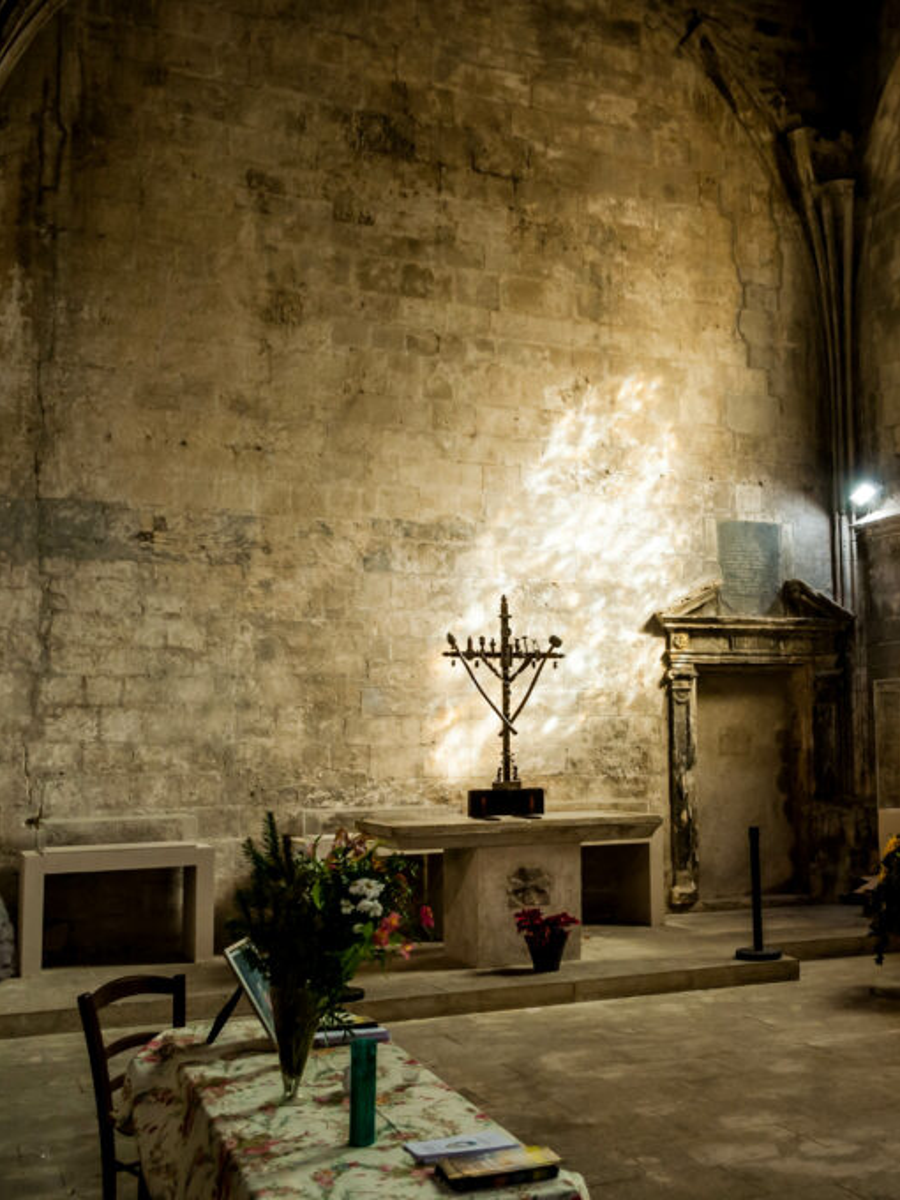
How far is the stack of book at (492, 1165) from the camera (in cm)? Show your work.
Endpoints: (406, 1146), (560, 1168)
Real span ~ 31.0 cm
Span in the image = sqrt((560 - 406)**2 + (1168 - 1146)**2) = 156 px
Focal length ~ 1300 px
Depth = focal length * real span / span in the image = 1300 * 31.0 / 156 = 258.3 cm
